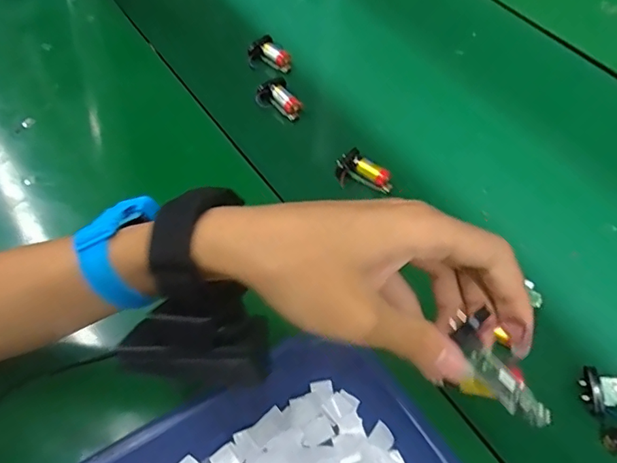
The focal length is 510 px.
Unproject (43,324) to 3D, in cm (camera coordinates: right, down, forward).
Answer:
(-15.6, 5.5, 28.9)

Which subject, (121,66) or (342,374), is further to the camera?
(121,66)

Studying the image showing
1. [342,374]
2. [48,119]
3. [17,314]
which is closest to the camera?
[17,314]

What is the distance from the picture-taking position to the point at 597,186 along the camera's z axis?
1.749ft

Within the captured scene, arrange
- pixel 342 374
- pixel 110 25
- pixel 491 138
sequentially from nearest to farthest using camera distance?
1. pixel 342 374
2. pixel 491 138
3. pixel 110 25

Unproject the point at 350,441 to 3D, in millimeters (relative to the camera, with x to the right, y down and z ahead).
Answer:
(28, 139, 338)

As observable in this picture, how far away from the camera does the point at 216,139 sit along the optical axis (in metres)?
0.803

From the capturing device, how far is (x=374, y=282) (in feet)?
0.738

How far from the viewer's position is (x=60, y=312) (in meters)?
0.284

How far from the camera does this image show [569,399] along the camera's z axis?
1.258ft

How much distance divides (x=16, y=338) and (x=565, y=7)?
2.244ft

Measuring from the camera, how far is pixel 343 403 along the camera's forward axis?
0.350 meters

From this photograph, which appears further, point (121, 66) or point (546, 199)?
point (121, 66)

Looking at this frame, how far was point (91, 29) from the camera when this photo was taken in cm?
62.0

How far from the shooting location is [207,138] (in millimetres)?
796

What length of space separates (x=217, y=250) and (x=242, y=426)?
0.556 ft

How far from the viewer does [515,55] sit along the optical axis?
0.583 m

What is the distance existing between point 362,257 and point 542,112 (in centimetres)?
44.7

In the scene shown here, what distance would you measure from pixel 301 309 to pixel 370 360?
179 mm

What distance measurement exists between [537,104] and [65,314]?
517 millimetres

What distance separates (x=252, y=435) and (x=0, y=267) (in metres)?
0.188

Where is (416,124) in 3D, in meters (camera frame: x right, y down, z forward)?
(0.129, -0.129, 0.618)

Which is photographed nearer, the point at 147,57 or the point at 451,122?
the point at 451,122
